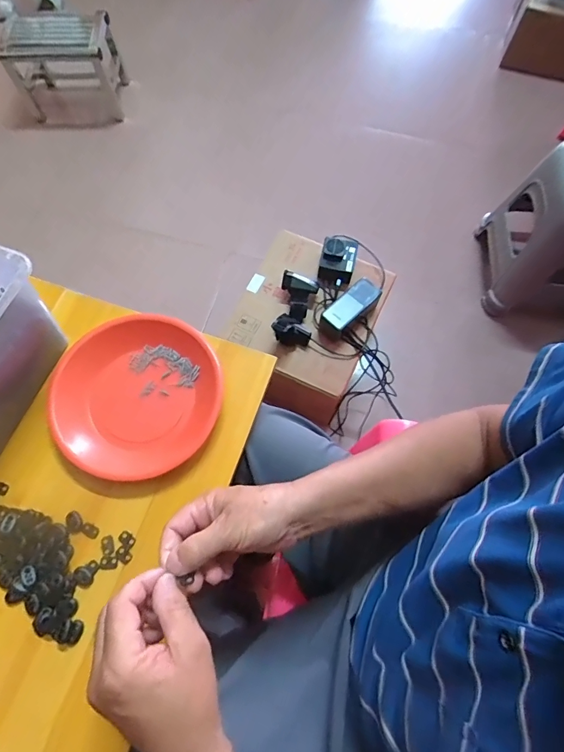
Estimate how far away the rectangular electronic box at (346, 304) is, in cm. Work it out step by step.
Edges: (323, 332), (375, 285)
Actual size ≈ 14.2 cm
Apparent size = sqrt((375 - 323)^2 + (332 - 285)^2) = 70 px
Focal length ≈ 400 px
Depth = focal length * actual size / apparent size = 400 * 14.2 / 70 = 81.1 cm
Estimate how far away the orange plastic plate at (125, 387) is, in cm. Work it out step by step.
Edges: (48, 398), (222, 398)
Actual size ≈ 20.5 cm
Apparent size = 222 - 48 = 174 px
Depth = focal length * actual size / apparent size = 400 * 20.5 / 174 = 47.1 cm
